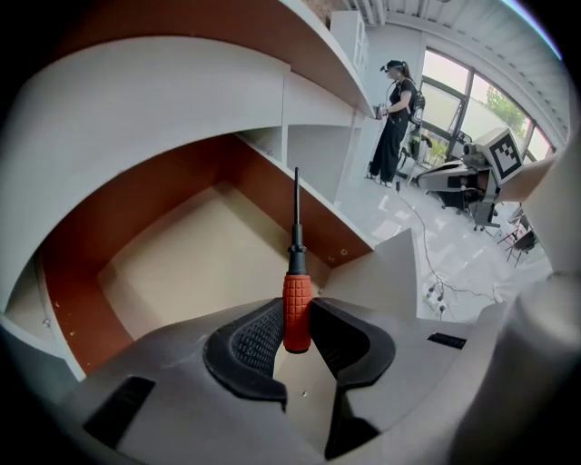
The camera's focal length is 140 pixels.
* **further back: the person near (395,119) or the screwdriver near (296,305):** person
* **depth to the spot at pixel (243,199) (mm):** 241
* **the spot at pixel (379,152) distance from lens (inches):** 57.3
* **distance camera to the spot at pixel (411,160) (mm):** 1993
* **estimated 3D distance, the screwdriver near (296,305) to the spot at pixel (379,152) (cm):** 206.3
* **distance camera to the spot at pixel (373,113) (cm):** 47.0
